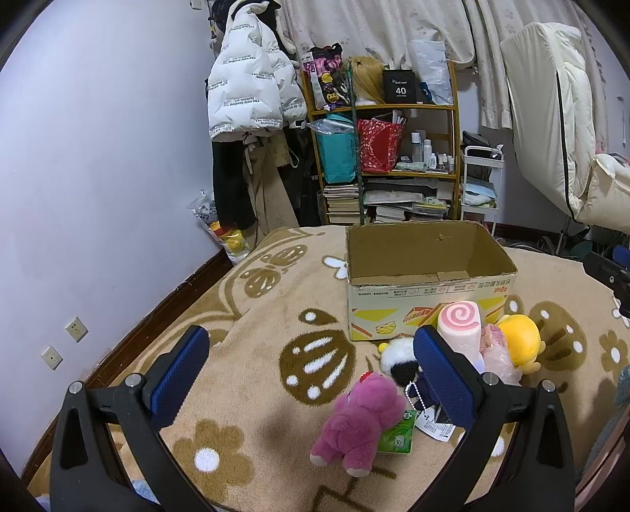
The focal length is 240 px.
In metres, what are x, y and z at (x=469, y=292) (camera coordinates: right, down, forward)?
(0.200, 0.045, 0.259)

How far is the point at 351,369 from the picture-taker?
30.2 cm

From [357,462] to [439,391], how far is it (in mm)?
153

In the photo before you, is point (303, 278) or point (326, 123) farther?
point (326, 123)

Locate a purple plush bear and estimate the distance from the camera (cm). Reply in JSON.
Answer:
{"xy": [360, 423], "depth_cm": 18.0}

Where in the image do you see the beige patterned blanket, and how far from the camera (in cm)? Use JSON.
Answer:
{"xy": [256, 323], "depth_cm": 38.9}

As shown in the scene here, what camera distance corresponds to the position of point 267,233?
1.29m

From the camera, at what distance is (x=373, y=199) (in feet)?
3.82

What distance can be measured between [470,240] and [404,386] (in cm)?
27.9

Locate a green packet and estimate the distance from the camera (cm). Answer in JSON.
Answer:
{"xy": [398, 437], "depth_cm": 18.6}

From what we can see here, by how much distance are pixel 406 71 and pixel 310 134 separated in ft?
2.00

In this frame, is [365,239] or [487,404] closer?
[487,404]

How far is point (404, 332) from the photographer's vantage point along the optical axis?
31.1 centimetres

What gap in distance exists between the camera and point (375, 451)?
0.17 metres

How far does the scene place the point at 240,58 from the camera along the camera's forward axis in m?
0.69

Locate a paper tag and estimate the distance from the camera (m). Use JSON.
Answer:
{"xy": [435, 425], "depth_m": 0.206}

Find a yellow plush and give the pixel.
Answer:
(520, 341)

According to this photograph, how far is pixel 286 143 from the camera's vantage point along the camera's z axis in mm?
1163

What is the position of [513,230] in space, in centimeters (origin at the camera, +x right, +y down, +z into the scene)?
(124.5, -16.1, 110.9)

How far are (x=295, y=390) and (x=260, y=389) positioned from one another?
0.163 feet

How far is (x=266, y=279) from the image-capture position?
51.8cm

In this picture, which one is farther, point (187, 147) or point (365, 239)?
point (187, 147)

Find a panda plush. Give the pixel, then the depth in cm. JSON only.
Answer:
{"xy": [396, 357], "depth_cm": 26.6}
